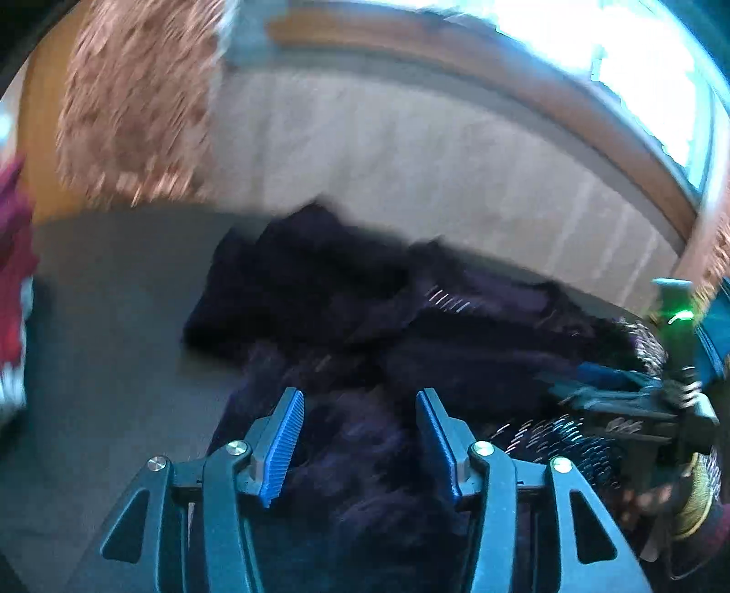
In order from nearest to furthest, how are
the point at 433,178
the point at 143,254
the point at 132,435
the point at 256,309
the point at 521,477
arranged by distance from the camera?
the point at 521,477 < the point at 132,435 < the point at 256,309 < the point at 143,254 < the point at 433,178

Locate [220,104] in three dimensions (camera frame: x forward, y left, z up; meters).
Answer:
(0.389, 0.277, 0.421)

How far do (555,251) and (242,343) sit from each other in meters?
0.67

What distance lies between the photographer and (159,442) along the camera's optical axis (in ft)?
0.40

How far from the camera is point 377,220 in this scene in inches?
21.61

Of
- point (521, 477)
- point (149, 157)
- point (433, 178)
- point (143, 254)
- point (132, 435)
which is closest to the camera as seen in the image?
point (521, 477)

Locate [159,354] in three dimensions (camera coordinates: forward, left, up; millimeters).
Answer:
(169, 149, -29)

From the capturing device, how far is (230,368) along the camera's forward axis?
18.0 centimetres

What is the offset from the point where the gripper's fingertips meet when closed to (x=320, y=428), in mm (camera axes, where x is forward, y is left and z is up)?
(17, 22, -28)

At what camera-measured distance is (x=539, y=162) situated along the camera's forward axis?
0.42m

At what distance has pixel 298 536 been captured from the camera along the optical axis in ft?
0.34

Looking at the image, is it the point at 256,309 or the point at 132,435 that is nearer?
the point at 132,435

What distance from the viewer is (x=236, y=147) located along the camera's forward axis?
45.4 cm

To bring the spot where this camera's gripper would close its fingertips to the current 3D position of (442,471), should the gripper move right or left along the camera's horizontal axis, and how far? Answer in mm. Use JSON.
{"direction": "right", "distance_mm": 26}

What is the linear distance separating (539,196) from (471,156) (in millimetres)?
175

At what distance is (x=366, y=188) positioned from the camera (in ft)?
1.66

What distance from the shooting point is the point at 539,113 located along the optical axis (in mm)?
352

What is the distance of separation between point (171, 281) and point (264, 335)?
131 millimetres

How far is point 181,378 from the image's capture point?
0.16m

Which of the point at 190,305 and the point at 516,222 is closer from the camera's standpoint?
the point at 190,305

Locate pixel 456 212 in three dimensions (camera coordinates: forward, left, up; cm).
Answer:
(52.1, -19.7, 21.0)

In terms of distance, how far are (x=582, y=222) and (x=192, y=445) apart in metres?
0.77

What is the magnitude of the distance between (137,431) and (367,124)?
21.24 inches

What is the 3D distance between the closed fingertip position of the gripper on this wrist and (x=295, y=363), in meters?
0.07

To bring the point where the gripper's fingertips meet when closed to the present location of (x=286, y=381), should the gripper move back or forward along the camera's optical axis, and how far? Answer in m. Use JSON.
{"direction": "forward", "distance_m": 0.042}

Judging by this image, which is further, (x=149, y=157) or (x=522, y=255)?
(x=522, y=255)

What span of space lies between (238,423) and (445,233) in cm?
53.4
